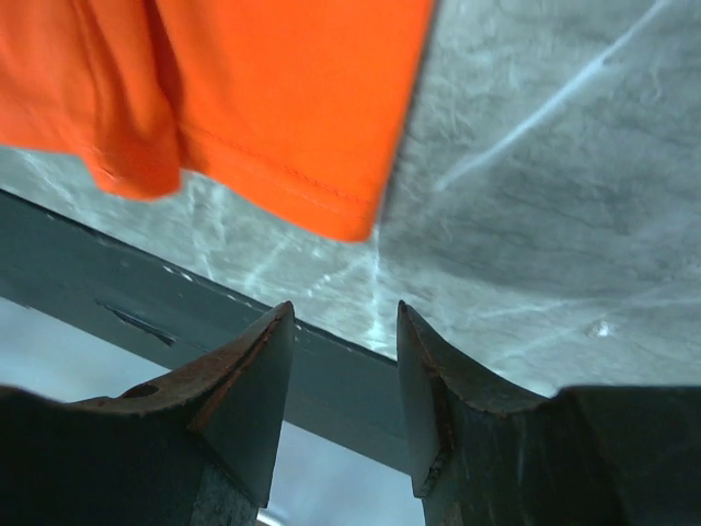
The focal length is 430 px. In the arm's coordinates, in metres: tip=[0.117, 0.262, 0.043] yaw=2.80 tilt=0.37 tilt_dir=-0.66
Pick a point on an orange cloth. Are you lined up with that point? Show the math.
Orange cloth: at (276, 98)
Going straight down, the gripper lands at: (375, 253)
Error right in the image ≈ -0.033 m
Error up in the image ≈ 0.059 m
Image right, in the arm's axes = (cos(yaw), sin(yaw)) = (cos(2.80), sin(2.80)) = (-0.942, 0.335)
Image up, in the arm's axes = (-sin(yaw), cos(yaw)) = (-0.335, -0.942)
Move = error right · image right + error up · image up = -0.033 · (-0.942, 0.335) + 0.059 · (-0.335, -0.942) = (0.011, -0.067) m
Goal = tip + move = (0.117, 0.262) + (0.011, -0.067) = (0.128, 0.195) m
Distance to move = √(0.011² + (-0.067)²) = 0.068 m
Lined up (within 0.02 m)? 0.068 ≥ 0.02, so no
